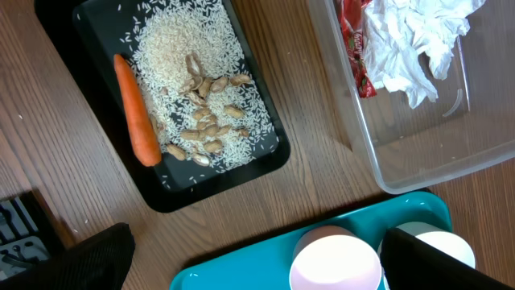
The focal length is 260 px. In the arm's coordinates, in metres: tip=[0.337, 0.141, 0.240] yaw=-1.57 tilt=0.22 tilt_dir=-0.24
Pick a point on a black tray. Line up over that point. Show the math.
Black tray: at (86, 55)
Where the gripper would land: (247, 127)
Offset right in the picture ≈ -0.187 m
Offset up in the picture ≈ 0.083 m
Picture right, in the arm's axes = (cos(yaw), sin(yaw)) = (cos(-1.57), sin(-1.57)) = (0.001, -1.000)
Picture up, in the arm's axes = (-sin(yaw), cos(yaw)) = (1.000, 0.001)
Move = offset right × picture right + offset up × picture up = -0.187 × (0.001, -1.000) + 0.083 × (1.000, 0.001) = (0.083, 0.187) m
New position = tip + move = (0.337, 0.141) + (0.083, 0.187) = (0.420, 0.328) m
Length of the move = √(0.083² + 0.187²) = 0.205 m
Lined up before moving (within 0.02 m)? 0.205 ≥ 0.02, so no
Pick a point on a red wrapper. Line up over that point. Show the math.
Red wrapper: at (355, 39)
Where the gripper would land: (247, 127)
Offset right in the picture ≈ 0.112 m
Offset up in the picture ≈ 0.101 m
Picture right, in the arm's axes = (cos(yaw), sin(yaw)) = (cos(-1.57), sin(-1.57)) = (0.001, -1.000)
Picture up, in the arm's axes = (-sin(yaw), cos(yaw)) = (1.000, 0.001)
Move = offset right × picture right + offset up × picture up = 0.112 × (0.001, -1.000) + 0.101 × (1.000, 0.001) = (0.101, -0.112) m
New position = tip + move = (0.337, 0.141) + (0.101, -0.112) = (0.438, 0.029) m
Length of the move = √(0.101² + (-0.112)²) = 0.151 m
Lined up before moving (within 0.02 m)? 0.151 ≥ 0.02, so no
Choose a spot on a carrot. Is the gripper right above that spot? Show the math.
Carrot: at (143, 140)
Where the gripper would land: (247, 127)
Offset right in the picture ≈ -0.124 m
Offset up in the picture ≈ -0.013 m
Picture right, in the arm's axes = (cos(yaw), sin(yaw)) = (cos(-1.57), sin(-1.57)) = (0.001, -1.000)
Picture up, in the arm's axes = (-sin(yaw), cos(yaw)) = (1.000, 0.001)
Move = offset right × picture right + offset up × picture up = -0.124 × (0.001, -1.000) + (-0.013) × (1.000, 0.001) = (-0.013, 0.124) m
New position = tip + move = (0.337, 0.141) + (-0.013, 0.124) = (0.324, 0.265) m
Length of the move = √((-0.013)² + 0.124²) = 0.125 m
Lined up (within 0.02 m)? 0.125 ≥ 0.02, so no
